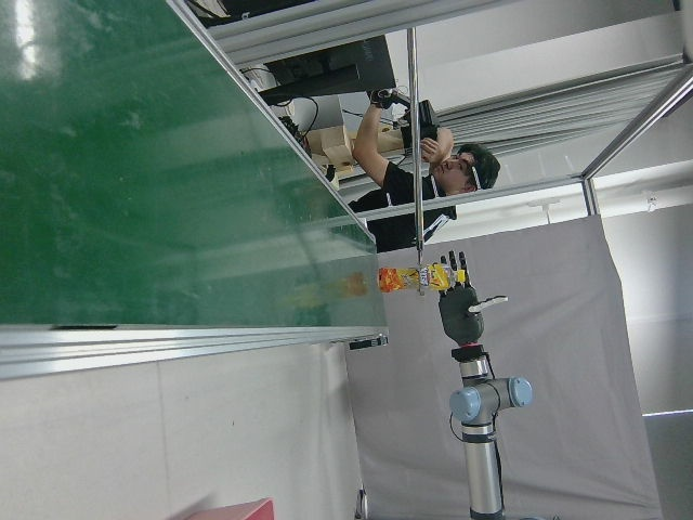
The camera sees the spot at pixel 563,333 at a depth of 164.9cm.
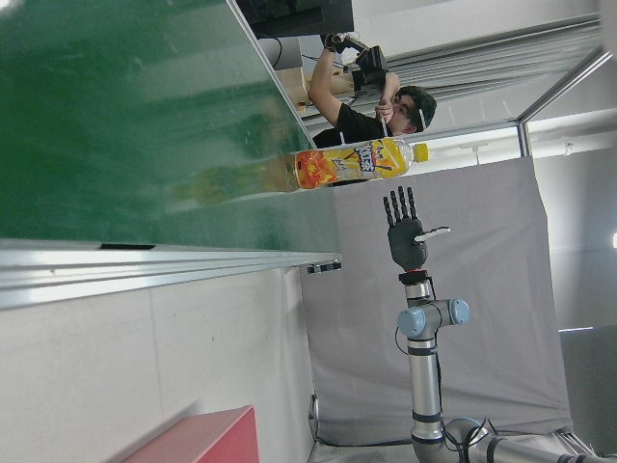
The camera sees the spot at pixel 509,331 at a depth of 164.2cm.
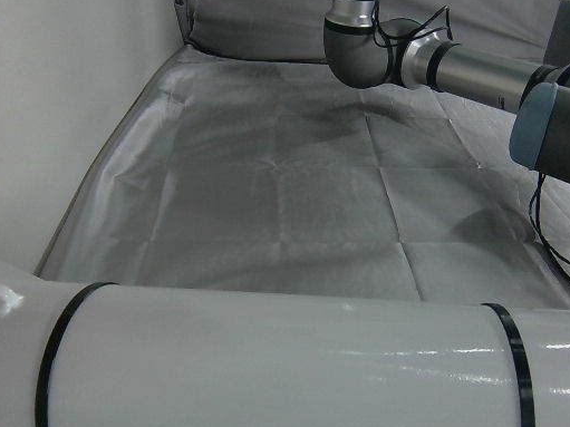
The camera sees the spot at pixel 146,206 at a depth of 76.7cm.
